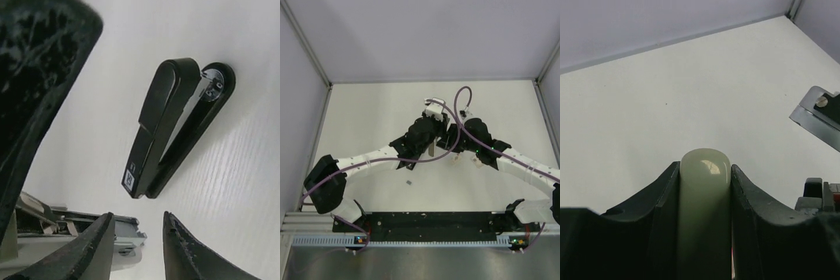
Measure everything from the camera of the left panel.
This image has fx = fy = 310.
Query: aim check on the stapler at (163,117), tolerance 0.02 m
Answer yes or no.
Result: No.
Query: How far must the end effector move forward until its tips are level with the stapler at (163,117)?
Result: Still 11.6 cm.
